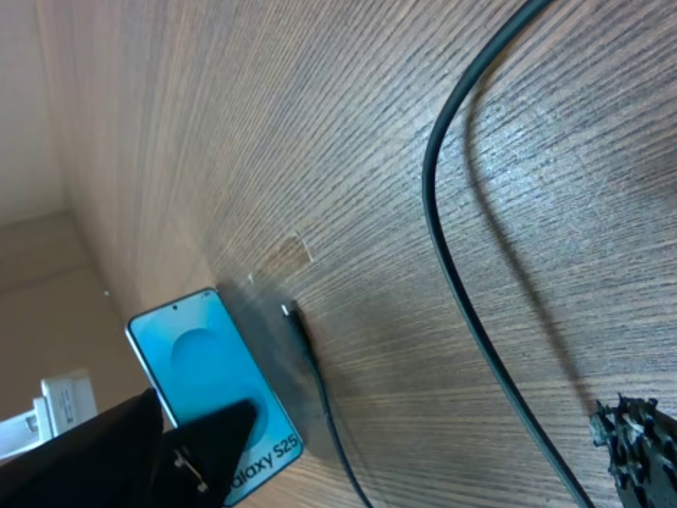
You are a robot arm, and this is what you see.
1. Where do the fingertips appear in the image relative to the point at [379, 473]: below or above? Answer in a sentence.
In the image, the fingertips are above the point at [379, 473].
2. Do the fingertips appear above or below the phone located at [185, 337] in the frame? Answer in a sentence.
In the frame, the fingertips are below the phone located at [185, 337].
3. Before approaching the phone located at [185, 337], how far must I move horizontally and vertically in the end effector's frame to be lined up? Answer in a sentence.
It's 0.146 m to the left and 0.124 m down in the gripper's frame.
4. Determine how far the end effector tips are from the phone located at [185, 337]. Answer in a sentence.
The gap is 0.279 m.
